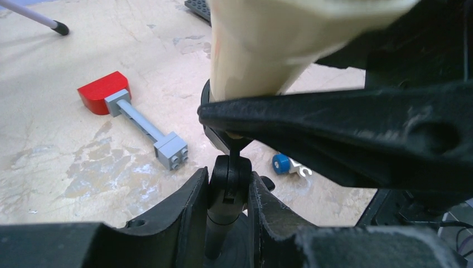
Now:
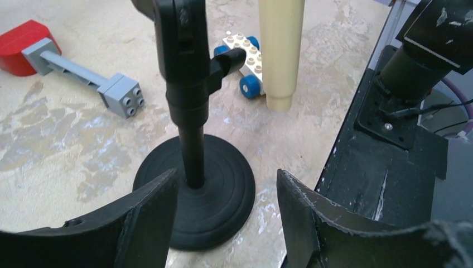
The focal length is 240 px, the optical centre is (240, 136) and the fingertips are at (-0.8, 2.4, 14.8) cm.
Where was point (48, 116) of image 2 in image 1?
[109, 155]
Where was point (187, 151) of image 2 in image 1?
[212, 237]
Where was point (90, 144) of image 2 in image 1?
[136, 188]
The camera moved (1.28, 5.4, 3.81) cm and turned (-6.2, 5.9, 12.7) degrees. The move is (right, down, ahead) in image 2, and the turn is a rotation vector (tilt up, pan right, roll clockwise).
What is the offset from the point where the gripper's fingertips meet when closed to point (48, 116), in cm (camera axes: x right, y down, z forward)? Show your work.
Match in image 1: (109, 155)
Lens distortion: small
With the camera's turn undone = (109, 155) rotated by (6.2, -5.9, -12.7) degrees = (82, 162)
Parallax in y = 162 - 116 = 46 px
Pixels from centre = 162 - 136 = 26 px
Depth = (focal length × move down - pixels from centre × move ahead) / parallax = (240 × 5.4 - 26 × 3.81) / 46 = (1296 - 99.06) / 46 = 1196.94 / 46 = 26.0 cm
Right of the camera ≈ -21.1 cm
Down from the camera ≈ -2.1 cm
Offset = (right, down, depth) - fingertips = (-21.1, -2.1, 26.0) - (-0.8, 2.4, 14.8) = (-20.3, -4.5, 11.2) cm
If I closed now, would that point be between the fingertips? no
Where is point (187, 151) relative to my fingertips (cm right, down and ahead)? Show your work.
Match in image 1: (212, 237)
Lens distortion: small
With the camera's turn undone = (212, 237) rotated by (6.2, -5.9, -12.7) degrees = (208, 215)
Parallax in y = 215 - 151 = 64 px
Pixels from centre = 215 - 136 = 79 px
Depth = (focal length × move down - pixels from centre × move ahead) / parallax = (240 × 5.4 - 79 × 3.81) / 64 = (1296 - 300.99) / 64 = 995.01 / 64 = 15.5 cm
Right of the camera = (x - centre x) × depth / focal length = (187 - 240) × 15.5 / 240 = -3.4 cm
Down from the camera = (y - centre y) × depth / focal length = (151 - 136) × 15.5 / 240 = 1.0 cm
Offset = (right, down, depth) - fingertips = (-3.4, 1.0, 15.5) - (-0.8, 2.4, 14.8) = (-2.6, -1.4, 0.7) cm
If I closed now, would that point be between the fingertips? no
